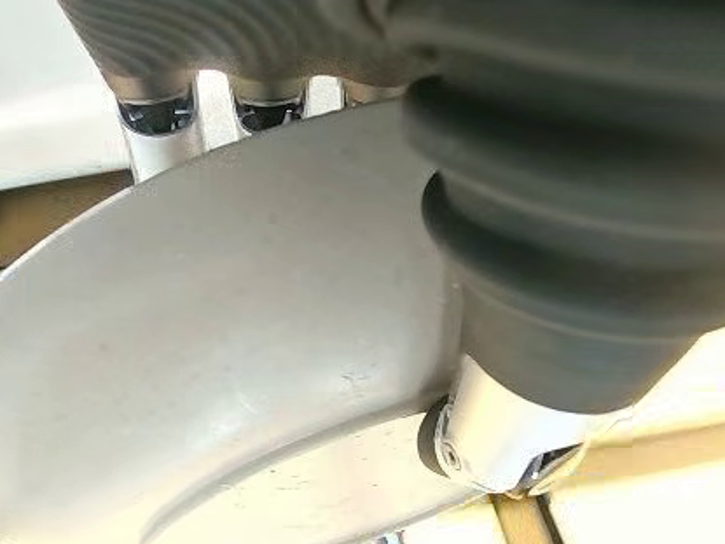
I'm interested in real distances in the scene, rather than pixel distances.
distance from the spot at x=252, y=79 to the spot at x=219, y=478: 7.2 centimeters
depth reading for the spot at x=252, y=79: 10.0 centimeters
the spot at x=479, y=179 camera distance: 6.4 centimeters
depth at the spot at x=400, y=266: 10.0 centimeters
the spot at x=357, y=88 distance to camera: 11.4 centimeters
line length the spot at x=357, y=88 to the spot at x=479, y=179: 5.8 centimeters
